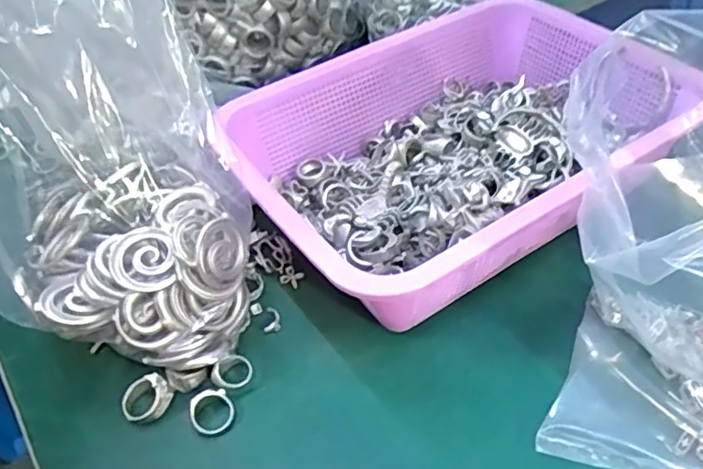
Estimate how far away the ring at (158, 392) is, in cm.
34.8
